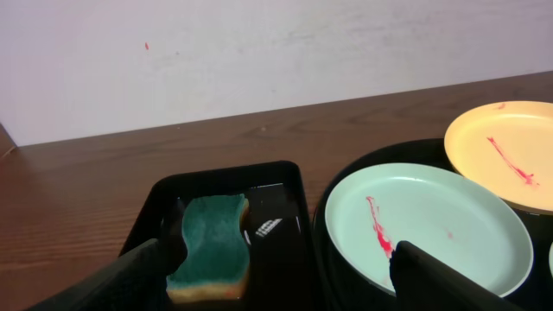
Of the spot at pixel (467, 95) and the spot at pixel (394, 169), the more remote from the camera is the spot at pixel (467, 95).
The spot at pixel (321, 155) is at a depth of 440mm.
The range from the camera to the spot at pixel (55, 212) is 402mm.
